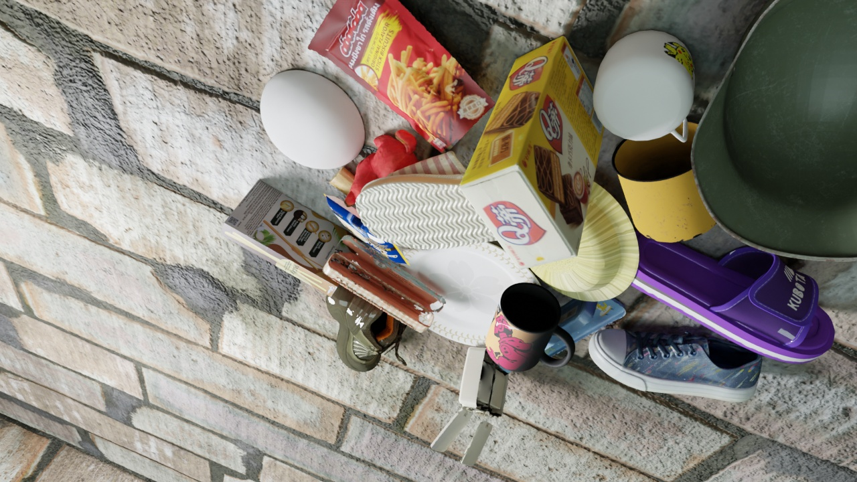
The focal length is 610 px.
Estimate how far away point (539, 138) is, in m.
0.57
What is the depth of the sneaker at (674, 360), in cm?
86.3
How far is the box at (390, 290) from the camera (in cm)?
90.8
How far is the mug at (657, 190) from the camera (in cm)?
67.0
